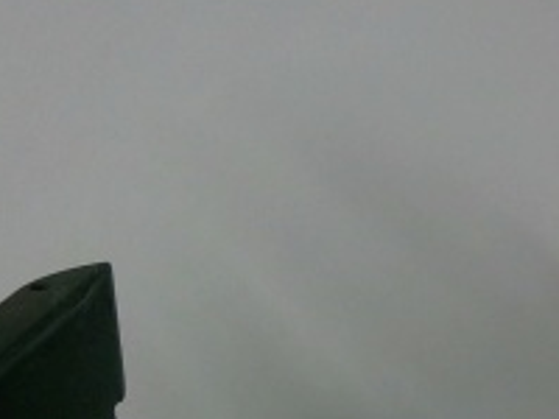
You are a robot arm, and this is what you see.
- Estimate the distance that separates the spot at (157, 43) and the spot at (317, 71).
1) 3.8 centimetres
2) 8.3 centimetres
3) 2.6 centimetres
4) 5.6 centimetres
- 4
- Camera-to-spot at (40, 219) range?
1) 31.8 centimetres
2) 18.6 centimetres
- 2
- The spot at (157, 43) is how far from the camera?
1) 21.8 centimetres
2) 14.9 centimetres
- 1
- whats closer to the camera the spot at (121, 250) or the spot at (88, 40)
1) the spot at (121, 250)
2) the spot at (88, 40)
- 1
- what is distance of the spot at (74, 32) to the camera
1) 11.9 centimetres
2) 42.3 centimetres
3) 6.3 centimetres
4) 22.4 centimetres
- 4
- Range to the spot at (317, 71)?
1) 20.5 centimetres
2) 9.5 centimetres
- 1
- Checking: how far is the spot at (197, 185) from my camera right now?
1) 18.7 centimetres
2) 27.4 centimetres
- 1
